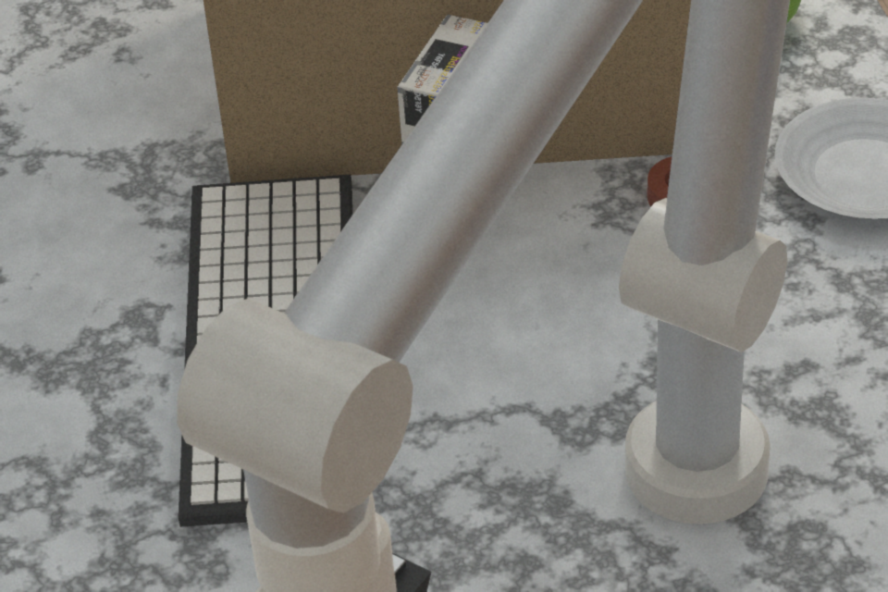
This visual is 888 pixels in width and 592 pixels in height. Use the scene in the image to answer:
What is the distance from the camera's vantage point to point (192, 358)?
1.104 m

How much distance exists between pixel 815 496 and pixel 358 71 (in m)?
0.501

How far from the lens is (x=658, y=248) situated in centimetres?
151.5

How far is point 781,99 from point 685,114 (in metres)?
0.537

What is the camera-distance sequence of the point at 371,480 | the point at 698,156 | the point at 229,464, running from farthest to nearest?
the point at 229,464, the point at 698,156, the point at 371,480

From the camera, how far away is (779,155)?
74.39 inches

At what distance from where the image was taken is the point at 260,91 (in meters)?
1.866

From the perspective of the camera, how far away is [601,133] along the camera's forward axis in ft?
6.269

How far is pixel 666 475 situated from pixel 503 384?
0.570 ft

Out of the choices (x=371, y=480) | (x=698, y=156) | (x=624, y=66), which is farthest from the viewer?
(x=624, y=66)

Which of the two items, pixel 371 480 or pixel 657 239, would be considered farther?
pixel 657 239

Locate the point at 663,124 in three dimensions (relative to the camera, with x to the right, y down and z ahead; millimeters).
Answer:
(179, -140, 1907)

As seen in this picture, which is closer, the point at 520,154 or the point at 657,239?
the point at 520,154

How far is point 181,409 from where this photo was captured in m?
1.110

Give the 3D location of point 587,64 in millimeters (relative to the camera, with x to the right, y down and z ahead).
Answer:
(73, -118, 1198)

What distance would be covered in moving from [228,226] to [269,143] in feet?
0.272

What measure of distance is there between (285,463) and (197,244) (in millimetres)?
790

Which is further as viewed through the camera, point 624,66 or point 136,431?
point 624,66

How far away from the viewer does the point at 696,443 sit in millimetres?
1610

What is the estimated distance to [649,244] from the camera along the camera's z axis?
1518mm

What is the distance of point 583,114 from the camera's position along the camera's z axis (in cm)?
189.6

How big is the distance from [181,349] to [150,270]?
0.313ft

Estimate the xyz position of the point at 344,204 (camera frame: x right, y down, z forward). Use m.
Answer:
(-0.080, -0.073, 1.884)
